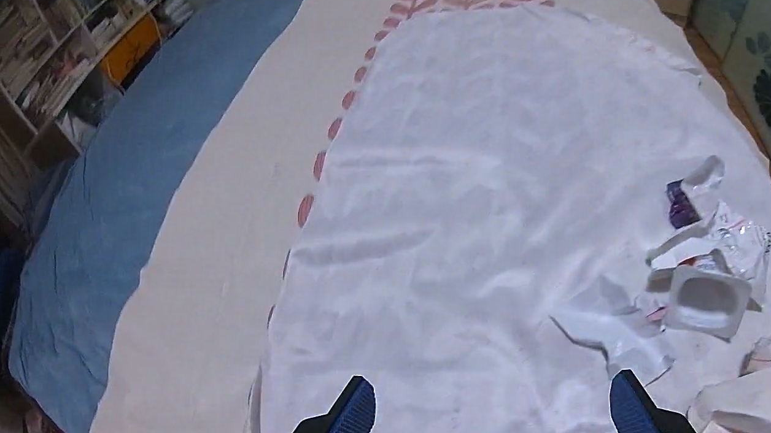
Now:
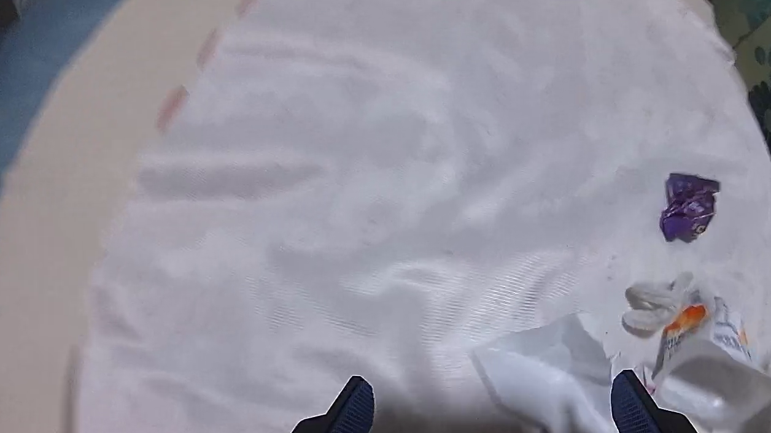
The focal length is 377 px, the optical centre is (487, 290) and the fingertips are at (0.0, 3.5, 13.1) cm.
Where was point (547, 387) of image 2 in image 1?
[600, 325]
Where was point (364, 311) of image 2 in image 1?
[481, 307]
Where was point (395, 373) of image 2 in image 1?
[505, 336]
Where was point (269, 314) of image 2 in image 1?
[417, 321]
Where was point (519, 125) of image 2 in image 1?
[549, 177]
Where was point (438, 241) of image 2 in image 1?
[517, 258]
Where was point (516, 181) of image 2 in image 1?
[557, 213]
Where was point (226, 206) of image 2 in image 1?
[369, 264]
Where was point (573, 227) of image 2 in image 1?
[597, 231]
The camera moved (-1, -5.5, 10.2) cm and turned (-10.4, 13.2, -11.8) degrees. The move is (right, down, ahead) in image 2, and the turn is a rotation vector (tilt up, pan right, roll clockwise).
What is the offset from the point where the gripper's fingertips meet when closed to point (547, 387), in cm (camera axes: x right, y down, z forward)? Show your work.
In image 1: (600, 325)
Lens distortion: small
Corrected for the turn = (600, 325) rotated by (10.4, -13.2, 11.8) degrees = (508, 269)
Shift in y = 269 - 387 = -118 px
Pixels from centre = 269 - 290 = -21 px
Depth = (focal length * move down - pixels from centre * move ahead) / shift = (377 * (-5.5) - (-21) * 10.2) / (-118) = (-2073.5 - (-214.2)) / (-118) = -1859.3 / (-118) = 15.8 cm
Right of the camera ~ 2.6 cm
Down from the camera ~ 4.2 cm
From the fingertips = (right, down, depth) - fingertips = (2.6, 4.2, 15.8) - (0.0, 3.5, 13.1) = (2.6, 0.7, 2.7) cm
Is that point where the fingertips would close? no
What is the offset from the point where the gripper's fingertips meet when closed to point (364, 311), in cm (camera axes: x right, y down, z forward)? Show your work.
In image 1: (481, 307)
Lens distortion: small
Corrected for the turn = (481, 307) rotated by (10.4, -13.2, 11.8) degrees = (396, 227)
Shift in y = 227 - 311 = -84 px
Pixels from centre = 227 - 290 = -63 px
Depth = (focal length * move down - pixels from centre * move ahead) / shift = (377 * (-5.5) - (-63) * 10.2) / (-84) = (-2073.5 - (-642.6)) / (-84) = -1430.9 / (-84) = 17.0 cm
Right of the camera ~ -5.8 cm
Down from the camera ~ 1.0 cm
From the fingertips = (right, down, depth) - fingertips = (-5.8, 1.0, 17.0) - (0.0, 3.5, 13.1) = (-5.8, -2.5, 3.9) cm
Is that point where the fingertips would close? no
